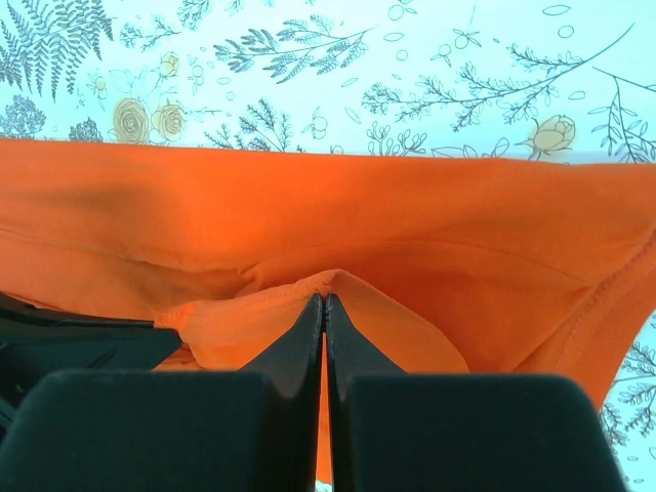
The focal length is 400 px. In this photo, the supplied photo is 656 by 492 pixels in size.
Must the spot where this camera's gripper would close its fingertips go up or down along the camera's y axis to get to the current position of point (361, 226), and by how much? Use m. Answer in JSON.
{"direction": "up", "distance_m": 0.034}

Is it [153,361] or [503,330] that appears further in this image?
[153,361]

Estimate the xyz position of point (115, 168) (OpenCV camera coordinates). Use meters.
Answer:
(-0.169, -0.065, 0.316)

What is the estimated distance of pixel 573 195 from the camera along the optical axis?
18.8cm

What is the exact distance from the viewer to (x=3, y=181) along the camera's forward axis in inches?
14.74

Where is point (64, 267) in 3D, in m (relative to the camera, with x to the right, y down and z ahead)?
(-0.244, 0.015, 0.369)

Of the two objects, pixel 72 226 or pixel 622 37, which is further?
pixel 72 226

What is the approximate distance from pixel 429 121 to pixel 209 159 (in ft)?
0.49

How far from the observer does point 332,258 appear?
25.0 cm

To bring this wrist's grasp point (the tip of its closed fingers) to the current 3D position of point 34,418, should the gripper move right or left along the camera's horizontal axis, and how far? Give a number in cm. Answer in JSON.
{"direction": "left", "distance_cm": 2.2}

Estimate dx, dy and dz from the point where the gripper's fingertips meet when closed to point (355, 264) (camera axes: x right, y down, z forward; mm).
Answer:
(18, -10, 96)

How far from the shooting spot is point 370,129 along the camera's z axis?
236mm

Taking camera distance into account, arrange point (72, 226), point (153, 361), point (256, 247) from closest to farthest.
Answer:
1. point (153, 361)
2. point (256, 247)
3. point (72, 226)

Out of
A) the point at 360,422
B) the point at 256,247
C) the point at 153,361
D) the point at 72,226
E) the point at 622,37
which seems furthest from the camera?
the point at 72,226

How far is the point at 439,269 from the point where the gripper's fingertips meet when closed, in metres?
0.10

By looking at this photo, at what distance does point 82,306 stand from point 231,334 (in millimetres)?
236

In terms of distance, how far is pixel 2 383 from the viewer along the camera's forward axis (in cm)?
19.9

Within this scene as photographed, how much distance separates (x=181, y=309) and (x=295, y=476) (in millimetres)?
202

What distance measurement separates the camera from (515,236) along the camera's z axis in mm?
204

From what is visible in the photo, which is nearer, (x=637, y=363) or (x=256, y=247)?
(x=637, y=363)

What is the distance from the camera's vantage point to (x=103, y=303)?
35.5 cm

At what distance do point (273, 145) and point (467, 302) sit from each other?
0.15m

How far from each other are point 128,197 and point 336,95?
18.6 cm

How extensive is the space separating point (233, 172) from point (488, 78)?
165mm

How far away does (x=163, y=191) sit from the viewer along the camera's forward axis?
299mm

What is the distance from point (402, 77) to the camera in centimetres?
22.4

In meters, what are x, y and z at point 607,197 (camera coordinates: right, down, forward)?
(0.127, -0.024, 0.181)
